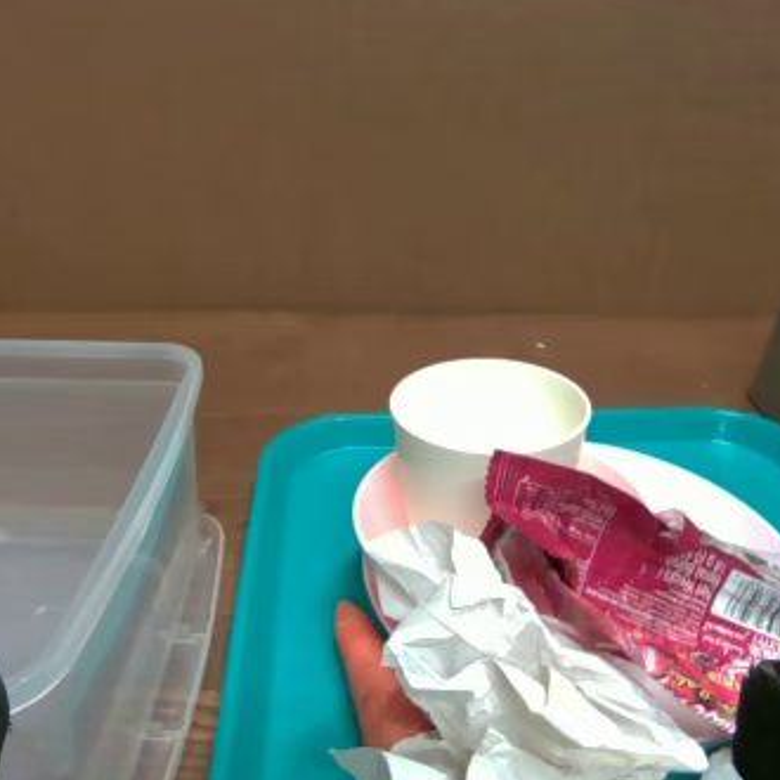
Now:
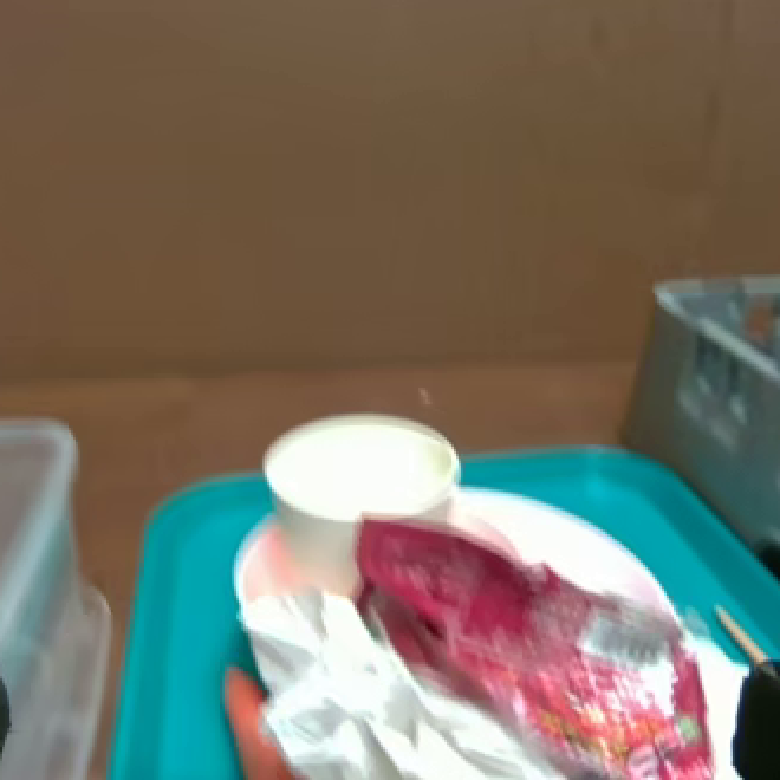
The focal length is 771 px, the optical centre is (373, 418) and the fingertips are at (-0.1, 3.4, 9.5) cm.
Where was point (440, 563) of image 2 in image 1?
[573, 509]
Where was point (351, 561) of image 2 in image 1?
[479, 500]
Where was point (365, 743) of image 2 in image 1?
[493, 683]
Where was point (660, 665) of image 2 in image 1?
out of view
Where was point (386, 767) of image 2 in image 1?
[515, 709]
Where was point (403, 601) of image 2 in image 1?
[532, 544]
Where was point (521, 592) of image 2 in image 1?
[654, 546]
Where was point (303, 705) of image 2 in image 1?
[428, 640]
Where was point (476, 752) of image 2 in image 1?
[607, 703]
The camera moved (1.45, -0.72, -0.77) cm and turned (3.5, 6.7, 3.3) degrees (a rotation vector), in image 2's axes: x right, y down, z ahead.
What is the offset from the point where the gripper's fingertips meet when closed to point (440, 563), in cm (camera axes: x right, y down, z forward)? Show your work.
Match in image 1: (573, 509)
Lens distortion: small
Corrected for the turn = (573, 509) rotated by (-3.5, -6.7, -3.3) degrees = (487, 546)
Shift in x = 487 - 440 = 47 px
Pixels from centre = 487 - 373 = 114 px
Depth = (focal length × move right - pixels from centre × move ahead) / shift = (771 × 1.45 - 114 × (-0.77)) / 47 = (1117.95 - (-87.78)) / 47 = 1205.73 / 47 = 25.7 cm
Right of the camera = (x - centre x) × depth / focal length = (440 - 373) × 25.7 / 771 = 2.2 cm
Down from the camera = (y - centre y) × depth / focal length = (563 - 418) × 25.7 / 771 = 4.8 cm
From the fingertips = (right, down, depth) - fingertips = (2.2, 4.8, 25.7) - (-0.1, 3.4, 9.5) = (2.3, 1.4, 16.2) cm
Would the fingertips close on that exact spot? no
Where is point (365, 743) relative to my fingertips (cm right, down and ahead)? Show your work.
Match in image 1: (493, 683)
Lens distortion: small
Corrected for the turn = (493, 683) rotated by (-3.5, -6.7, -3.3) degrees = (420, 728)
Shift in x = 420 - 365 = 55 px
Pixels from centre = 420 - 373 = 47 px
Depth = (focal length × move right - pixels from centre × move ahead) / shift = (771 × 1.45 - 47 × (-0.77)) / 55 = (1117.95 - (-36.19)) / 55 = 1154.14 / 55 = 21.0 cm
Right of the camera = (x - centre x) × depth / focal length = (365 - 373) × 21.0 / 771 = -0.2 cm
Down from the camera = (y - centre y) × depth / focal length = (743 - 418) × 21.0 / 771 = 8.9 cm
From the fingertips = (right, down, depth) - fingertips = (-0.2, 8.9, 21.0) - (-0.1, 3.4, 9.5) = (-0.1, 5.5, 11.5) cm
Would the fingertips close on that exact spot? no
